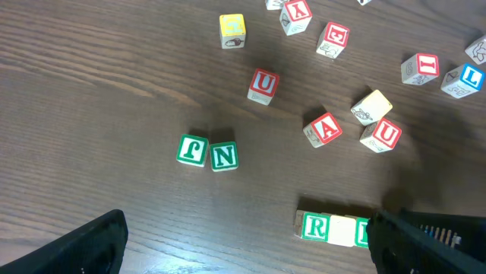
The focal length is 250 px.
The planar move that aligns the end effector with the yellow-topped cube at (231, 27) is 1.5 cm left and 6.0 cm up.
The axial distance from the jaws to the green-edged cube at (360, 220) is 13.5 cm.
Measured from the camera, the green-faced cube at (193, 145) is 27.3 cm away.
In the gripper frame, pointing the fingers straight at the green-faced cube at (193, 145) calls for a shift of 5.6 cm left and 5.6 cm down.
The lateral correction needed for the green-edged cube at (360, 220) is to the right.
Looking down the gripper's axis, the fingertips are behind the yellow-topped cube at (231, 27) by 26.5 cm.
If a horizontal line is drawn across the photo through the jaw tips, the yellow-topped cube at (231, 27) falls above it.
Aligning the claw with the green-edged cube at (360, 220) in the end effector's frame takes 13.0 cm right and 13.1 cm down.
